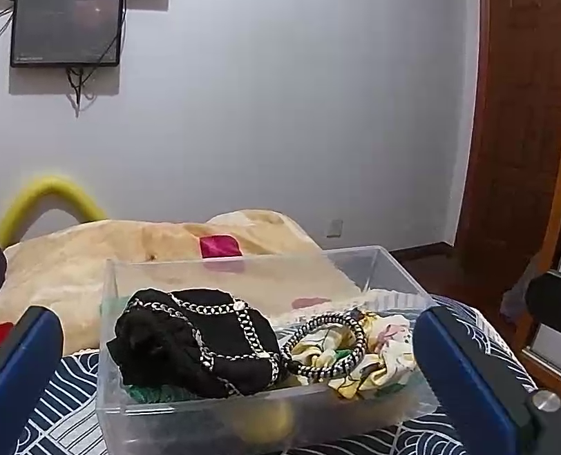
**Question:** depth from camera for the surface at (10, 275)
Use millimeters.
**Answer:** 695 mm.

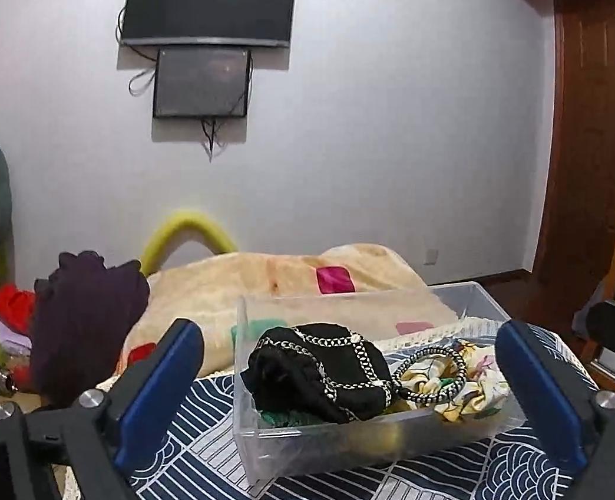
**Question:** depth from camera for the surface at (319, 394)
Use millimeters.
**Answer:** 199 mm.

